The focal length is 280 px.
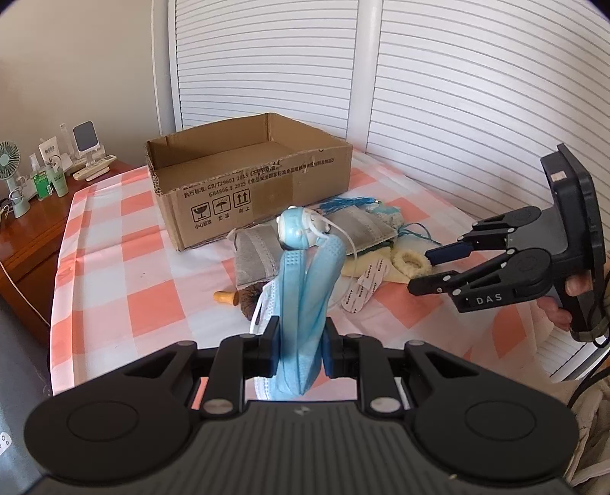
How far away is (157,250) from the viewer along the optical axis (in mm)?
307

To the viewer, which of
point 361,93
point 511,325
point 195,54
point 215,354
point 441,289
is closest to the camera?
point 215,354

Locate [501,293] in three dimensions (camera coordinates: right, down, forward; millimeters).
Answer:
(146, 27, 167)

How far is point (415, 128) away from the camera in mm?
491

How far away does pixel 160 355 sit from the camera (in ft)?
0.266

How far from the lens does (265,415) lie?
0.056m

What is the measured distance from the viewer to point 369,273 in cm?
27.4

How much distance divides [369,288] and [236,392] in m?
0.216

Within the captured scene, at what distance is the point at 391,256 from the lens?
0.299 m

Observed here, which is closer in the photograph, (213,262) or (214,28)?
(213,262)

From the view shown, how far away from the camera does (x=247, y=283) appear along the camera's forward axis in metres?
0.257

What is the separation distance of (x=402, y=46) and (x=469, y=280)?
467mm

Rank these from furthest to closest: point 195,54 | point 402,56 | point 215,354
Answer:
1. point 195,54
2. point 402,56
3. point 215,354

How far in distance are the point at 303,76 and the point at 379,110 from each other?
226mm

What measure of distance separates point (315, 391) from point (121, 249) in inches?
11.14

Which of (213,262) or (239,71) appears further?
(239,71)

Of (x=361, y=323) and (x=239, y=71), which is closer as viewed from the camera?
(x=361, y=323)

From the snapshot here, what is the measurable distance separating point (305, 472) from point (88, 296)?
31.2 centimetres

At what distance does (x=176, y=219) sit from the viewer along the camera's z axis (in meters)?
0.275

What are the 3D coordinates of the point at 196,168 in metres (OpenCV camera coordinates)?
(-0.180, -0.149, 0.447)

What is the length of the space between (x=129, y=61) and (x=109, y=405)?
1.122 metres

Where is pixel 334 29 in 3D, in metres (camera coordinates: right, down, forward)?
(0.075, -0.504, 0.478)

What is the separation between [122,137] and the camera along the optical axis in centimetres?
83.1
